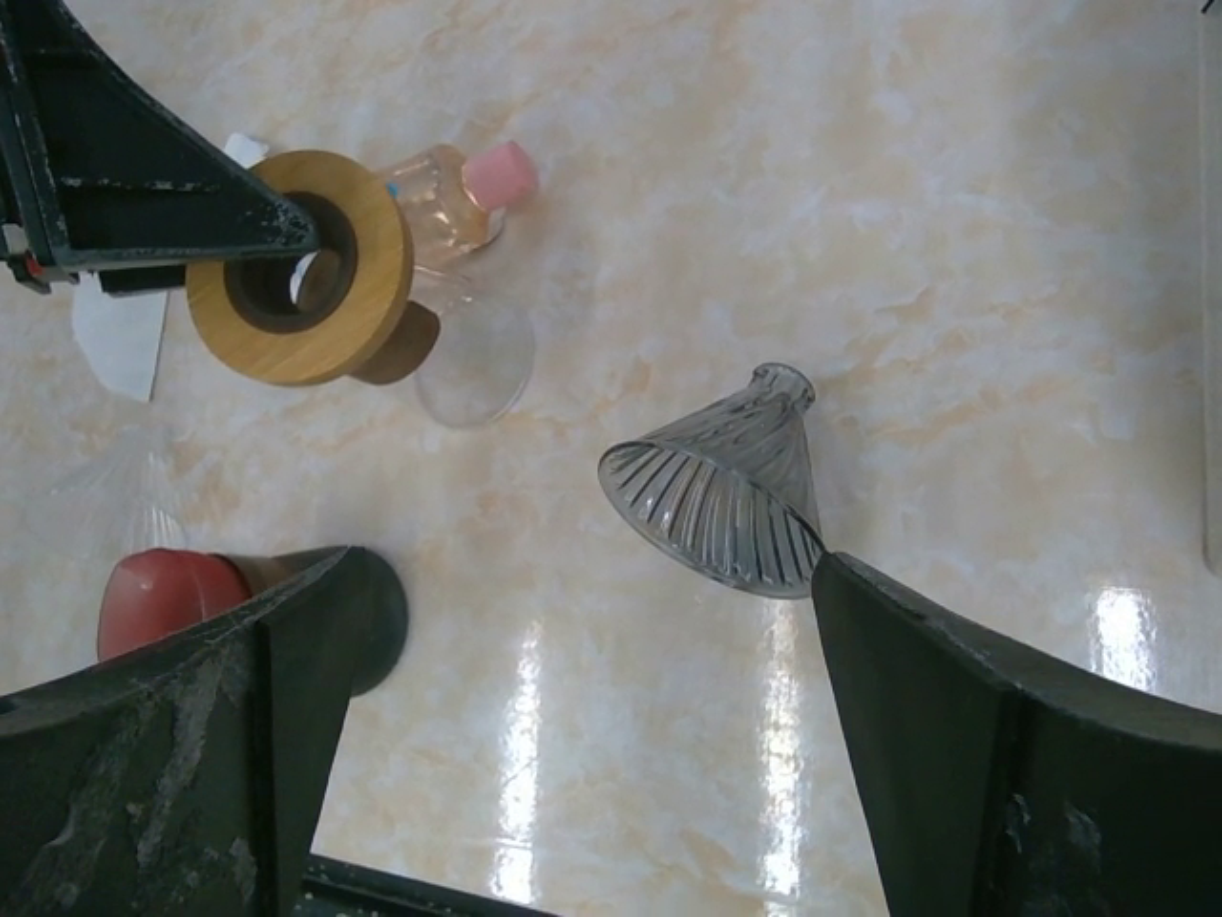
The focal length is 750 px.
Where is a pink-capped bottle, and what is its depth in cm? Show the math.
Location: (451, 195)
Opposite edges: (444, 146), (488, 242)
Span in the image = √((488 - 444)² + (242 - 146)²) = 106 px
True span ≈ 5.8 cm
Distance from the camera = focal length · true span / span in the image = 750 · 5.8 / 106 = 41.0 cm
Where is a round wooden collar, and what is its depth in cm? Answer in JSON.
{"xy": [249, 319], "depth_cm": 31.2}
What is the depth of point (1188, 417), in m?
0.30
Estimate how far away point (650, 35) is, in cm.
43.9
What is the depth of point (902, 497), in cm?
34.2
